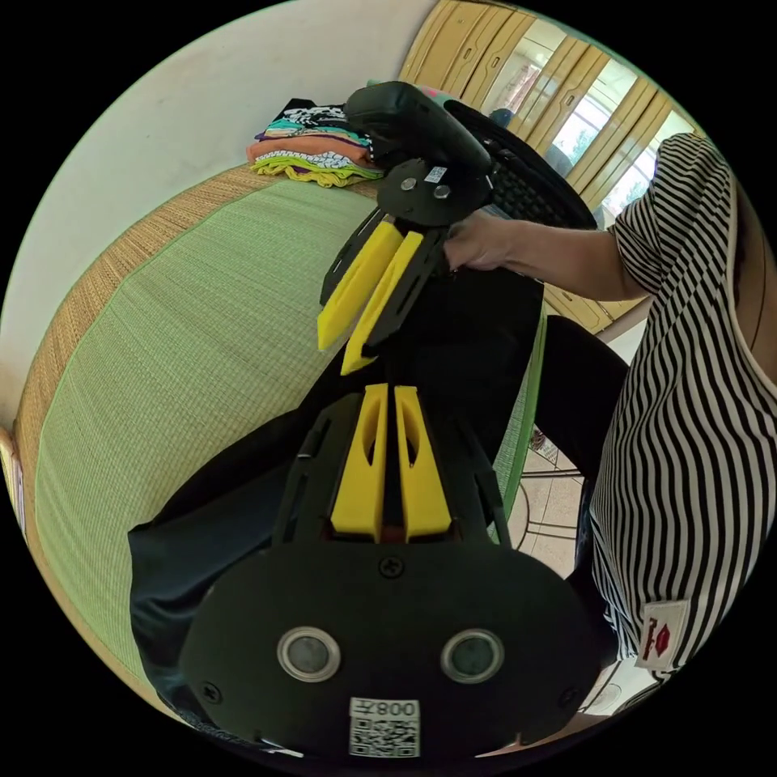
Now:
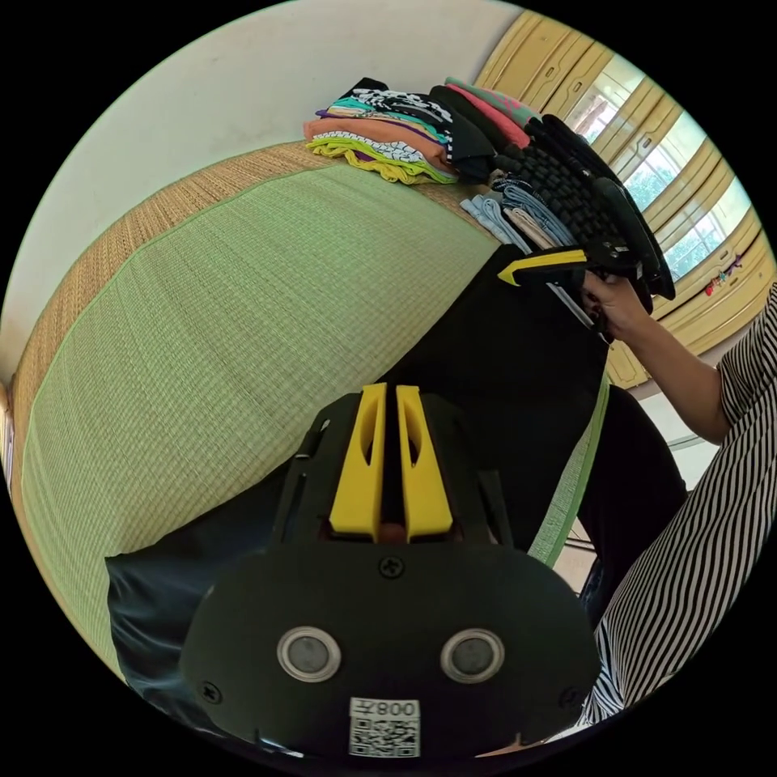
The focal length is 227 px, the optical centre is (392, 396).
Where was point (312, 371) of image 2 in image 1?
[282, 334]
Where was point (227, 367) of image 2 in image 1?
[219, 342]
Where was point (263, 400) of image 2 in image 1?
[249, 359]
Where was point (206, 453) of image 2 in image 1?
[210, 406]
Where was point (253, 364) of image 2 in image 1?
[238, 337]
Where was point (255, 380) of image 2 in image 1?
[241, 347]
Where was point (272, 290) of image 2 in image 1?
[244, 286]
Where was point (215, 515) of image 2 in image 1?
[219, 451]
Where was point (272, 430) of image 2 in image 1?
[258, 378]
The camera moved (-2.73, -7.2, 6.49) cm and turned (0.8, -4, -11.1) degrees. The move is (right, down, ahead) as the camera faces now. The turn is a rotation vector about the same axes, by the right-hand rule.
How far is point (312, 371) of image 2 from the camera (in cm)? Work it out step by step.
Same point in image 1: (282, 334)
Lens distortion: too large to triangulate
Depth ≈ 19.7 cm
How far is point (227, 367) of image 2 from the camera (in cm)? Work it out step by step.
Same point in image 1: (219, 342)
Lens distortion: too large to triangulate
Depth ≈ 17.5 cm
